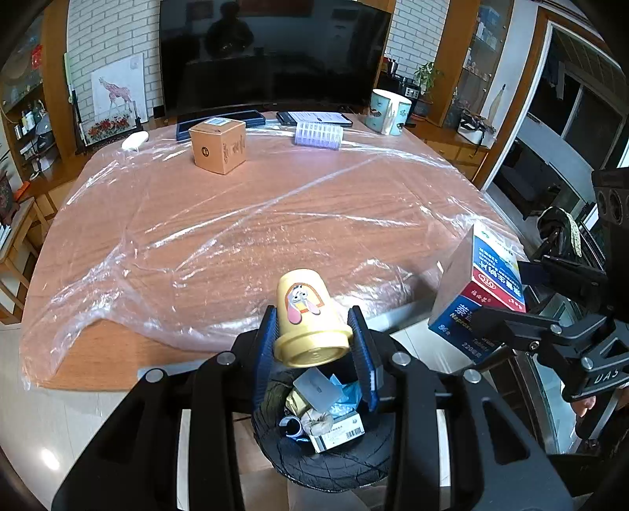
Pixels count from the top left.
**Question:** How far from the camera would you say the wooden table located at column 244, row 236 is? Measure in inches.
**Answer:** 9 inches.

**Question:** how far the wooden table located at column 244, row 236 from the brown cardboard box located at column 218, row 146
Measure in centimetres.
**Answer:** 12 centimetres.

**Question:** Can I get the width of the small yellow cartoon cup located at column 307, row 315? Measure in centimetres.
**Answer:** 3 centimetres.

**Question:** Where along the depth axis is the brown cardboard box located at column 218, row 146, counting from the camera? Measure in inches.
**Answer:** 10 inches.

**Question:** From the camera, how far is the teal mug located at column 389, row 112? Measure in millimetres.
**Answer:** 391 millimetres.

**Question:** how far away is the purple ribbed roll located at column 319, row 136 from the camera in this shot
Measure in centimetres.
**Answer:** 33 centimetres.

